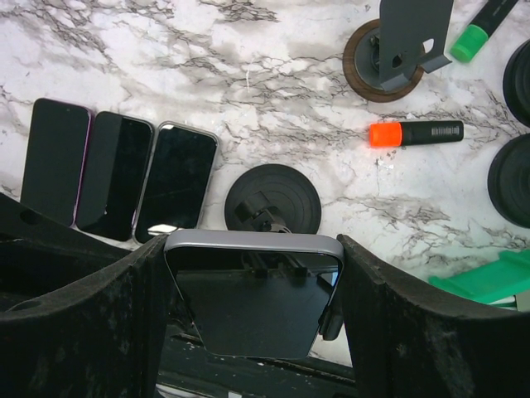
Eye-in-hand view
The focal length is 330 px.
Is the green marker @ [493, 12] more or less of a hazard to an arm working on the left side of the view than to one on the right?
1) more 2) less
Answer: 2
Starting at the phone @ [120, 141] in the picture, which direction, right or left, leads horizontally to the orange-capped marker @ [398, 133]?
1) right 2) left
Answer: 1
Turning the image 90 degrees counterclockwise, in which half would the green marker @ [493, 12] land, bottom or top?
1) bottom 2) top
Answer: 2
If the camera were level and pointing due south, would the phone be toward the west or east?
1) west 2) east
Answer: 2
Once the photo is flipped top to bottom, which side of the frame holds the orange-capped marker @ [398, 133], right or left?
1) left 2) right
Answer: 2
